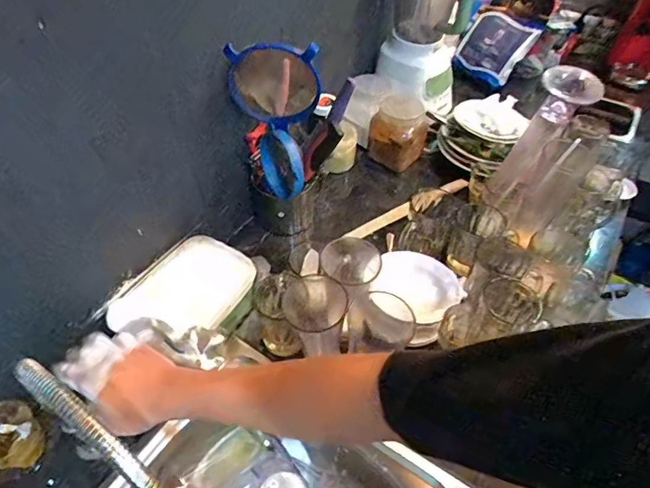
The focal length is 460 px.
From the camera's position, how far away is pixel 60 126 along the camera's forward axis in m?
0.637

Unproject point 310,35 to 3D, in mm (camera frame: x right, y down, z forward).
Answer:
(-33, -479, 1053)

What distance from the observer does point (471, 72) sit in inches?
47.25

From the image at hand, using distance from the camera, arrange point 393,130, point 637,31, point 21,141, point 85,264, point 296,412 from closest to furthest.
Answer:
1. point 296,412
2. point 21,141
3. point 85,264
4. point 393,130
5. point 637,31

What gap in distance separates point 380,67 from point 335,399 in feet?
2.655

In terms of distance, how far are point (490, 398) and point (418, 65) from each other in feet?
2.685

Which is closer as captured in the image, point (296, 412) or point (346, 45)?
point (296, 412)

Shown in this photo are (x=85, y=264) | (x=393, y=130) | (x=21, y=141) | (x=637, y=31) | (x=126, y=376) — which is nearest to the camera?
(x=126, y=376)

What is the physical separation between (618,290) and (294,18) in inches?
46.59

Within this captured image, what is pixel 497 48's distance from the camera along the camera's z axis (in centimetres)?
116.2

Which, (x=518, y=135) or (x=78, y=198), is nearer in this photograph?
(x=78, y=198)

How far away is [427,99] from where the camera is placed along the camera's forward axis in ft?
3.448

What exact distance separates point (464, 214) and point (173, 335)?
0.525 m

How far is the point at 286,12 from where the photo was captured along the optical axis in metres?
1.023

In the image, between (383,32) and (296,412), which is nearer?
(296,412)

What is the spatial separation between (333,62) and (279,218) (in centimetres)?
46.8

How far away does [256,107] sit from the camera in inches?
27.69

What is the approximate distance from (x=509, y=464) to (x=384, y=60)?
853 mm

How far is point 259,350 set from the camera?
706 mm

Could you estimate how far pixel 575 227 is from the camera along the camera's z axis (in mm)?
801

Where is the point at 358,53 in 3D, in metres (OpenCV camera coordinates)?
(0.074, -0.419, 1.014)

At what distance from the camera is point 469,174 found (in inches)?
37.20

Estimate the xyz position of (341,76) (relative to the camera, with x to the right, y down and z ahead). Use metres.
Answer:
(0.040, -0.404, 1.113)
